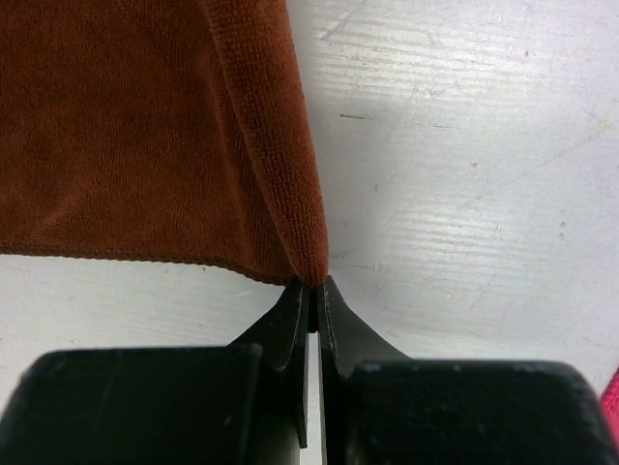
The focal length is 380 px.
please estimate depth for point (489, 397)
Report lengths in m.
0.031m

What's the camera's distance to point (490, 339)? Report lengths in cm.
17.4cm

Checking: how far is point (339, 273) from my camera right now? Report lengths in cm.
17.1cm

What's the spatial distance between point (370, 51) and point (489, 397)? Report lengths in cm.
13.8cm

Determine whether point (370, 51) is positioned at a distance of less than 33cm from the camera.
yes

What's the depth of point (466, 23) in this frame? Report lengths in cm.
13.6cm

